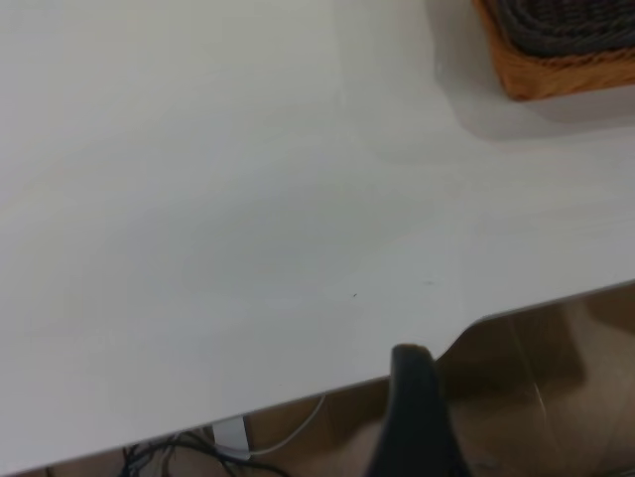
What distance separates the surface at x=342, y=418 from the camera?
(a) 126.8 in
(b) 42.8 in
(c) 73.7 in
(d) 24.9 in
(b) 42.8 in
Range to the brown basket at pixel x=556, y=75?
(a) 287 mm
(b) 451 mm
(b) 451 mm
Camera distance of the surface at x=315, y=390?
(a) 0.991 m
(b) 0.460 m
(b) 0.460 m
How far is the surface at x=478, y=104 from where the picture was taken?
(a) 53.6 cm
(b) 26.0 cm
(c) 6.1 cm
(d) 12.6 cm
(a) 53.6 cm
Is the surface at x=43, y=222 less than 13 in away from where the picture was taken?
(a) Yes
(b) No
(b) No
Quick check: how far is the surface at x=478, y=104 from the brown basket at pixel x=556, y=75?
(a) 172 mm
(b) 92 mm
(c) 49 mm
(b) 92 mm
